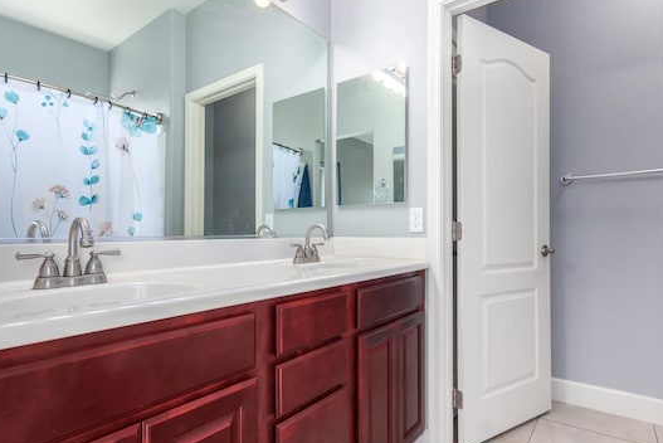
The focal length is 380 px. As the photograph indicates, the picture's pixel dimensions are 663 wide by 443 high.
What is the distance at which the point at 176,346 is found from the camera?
735 millimetres

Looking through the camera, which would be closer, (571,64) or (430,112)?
(430,112)

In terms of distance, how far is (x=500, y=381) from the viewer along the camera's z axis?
185 cm

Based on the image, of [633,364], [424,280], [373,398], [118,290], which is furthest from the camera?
[633,364]

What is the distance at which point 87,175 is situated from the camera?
118 cm

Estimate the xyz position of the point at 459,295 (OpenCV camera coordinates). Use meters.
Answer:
(0.57, 0.33, 1.73)

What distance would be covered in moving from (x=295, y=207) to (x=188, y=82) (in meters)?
0.74

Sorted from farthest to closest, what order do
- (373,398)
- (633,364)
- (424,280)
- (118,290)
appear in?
(633,364), (424,280), (373,398), (118,290)

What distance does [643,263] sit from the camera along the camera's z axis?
2072 mm

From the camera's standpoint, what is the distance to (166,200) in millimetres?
1370

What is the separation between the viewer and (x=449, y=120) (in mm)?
1720

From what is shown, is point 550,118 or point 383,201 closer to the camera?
point 383,201

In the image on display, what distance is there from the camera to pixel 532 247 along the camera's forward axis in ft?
6.61

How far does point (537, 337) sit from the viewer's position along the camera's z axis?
2038mm

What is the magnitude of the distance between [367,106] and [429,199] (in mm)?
593

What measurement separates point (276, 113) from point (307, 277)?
1003 mm

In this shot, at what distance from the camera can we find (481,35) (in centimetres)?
182

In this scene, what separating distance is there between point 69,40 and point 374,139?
127 centimetres

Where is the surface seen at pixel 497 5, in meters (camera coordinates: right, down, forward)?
(1.07, -1.39, 2.51)

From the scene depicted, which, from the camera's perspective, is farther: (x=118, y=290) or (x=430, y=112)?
(x=430, y=112)

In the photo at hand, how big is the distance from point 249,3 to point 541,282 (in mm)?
1984

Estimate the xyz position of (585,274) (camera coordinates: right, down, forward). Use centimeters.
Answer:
(146, 31, 223)

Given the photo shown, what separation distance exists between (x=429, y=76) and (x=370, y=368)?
4.08 ft
